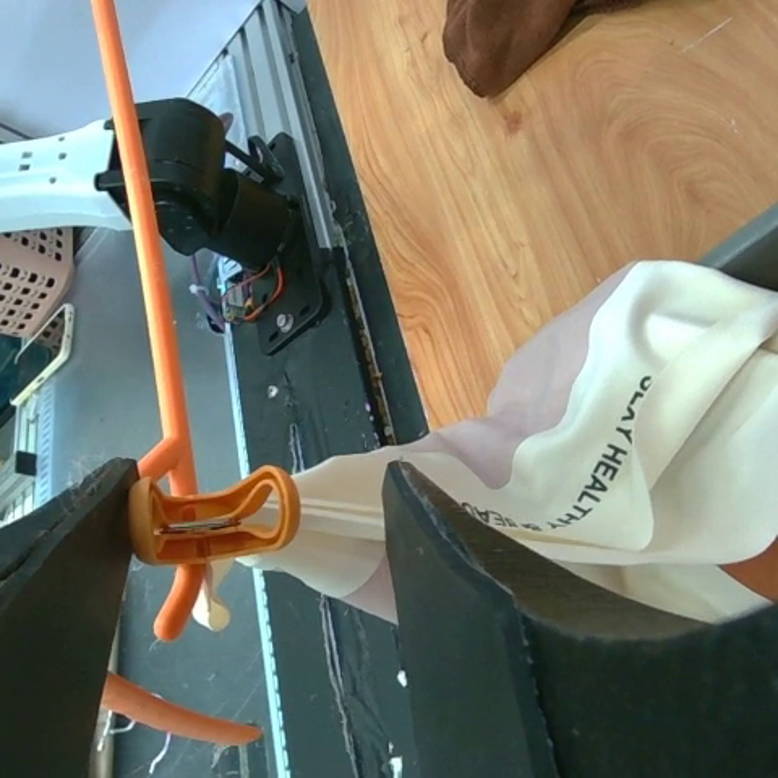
If the arm was aimed at the clip at <216, 516> but stopped at the pale beige underwear at <678, 406>, on which side of its target did it miss, left or right?
Answer:
Right
Mirror the photo across its vertical centre line. From the pale beige underwear at <678, 406>, which way is the clip at <216, 516> now, right or left?
Answer:
Right
With only the camera's flash as light, would the clip at <216, 516> receive more flash light than the pale beige underwear at <678, 406>?
Answer:
Yes
